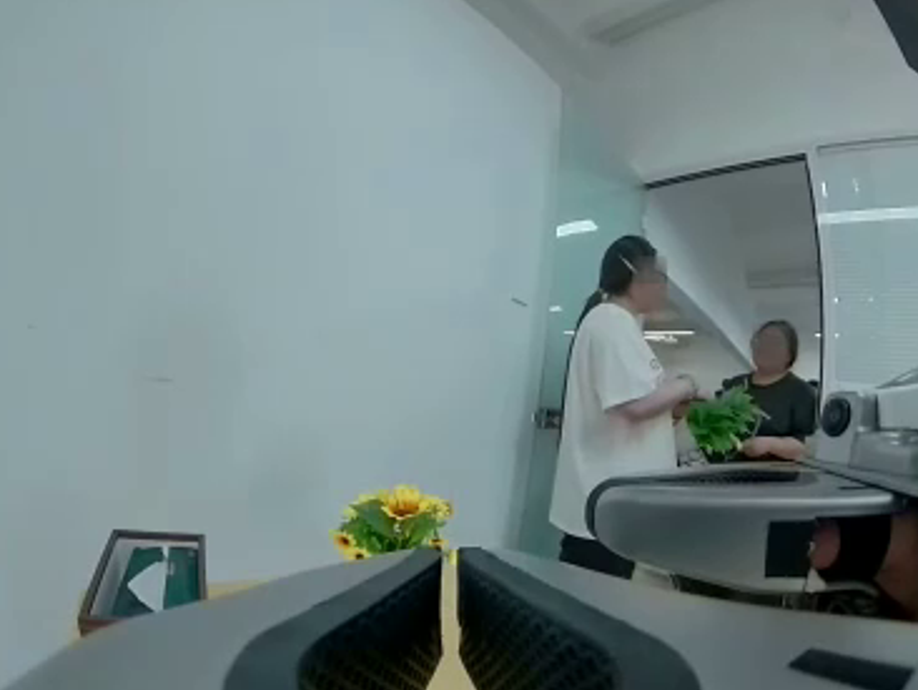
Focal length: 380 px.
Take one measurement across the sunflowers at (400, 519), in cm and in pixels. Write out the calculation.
True size: about 18.5 cm
Edge pixels: (338, 528), (452, 512)
Apparent size = sqrt((452 - 338)^2 + (528 - 512)^2) = 115 px
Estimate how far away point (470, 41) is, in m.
1.136
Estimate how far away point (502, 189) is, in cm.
126.0
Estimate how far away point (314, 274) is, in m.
0.873
